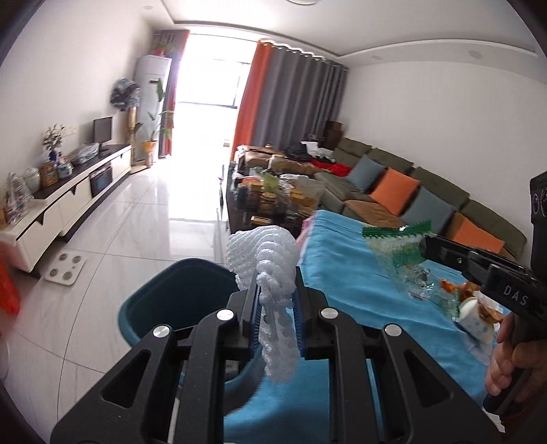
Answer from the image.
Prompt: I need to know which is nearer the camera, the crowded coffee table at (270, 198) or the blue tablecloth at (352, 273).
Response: the blue tablecloth

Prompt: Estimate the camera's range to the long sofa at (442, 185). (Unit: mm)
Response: roughly 1470 millimeters

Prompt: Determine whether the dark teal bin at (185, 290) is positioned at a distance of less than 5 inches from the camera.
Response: no

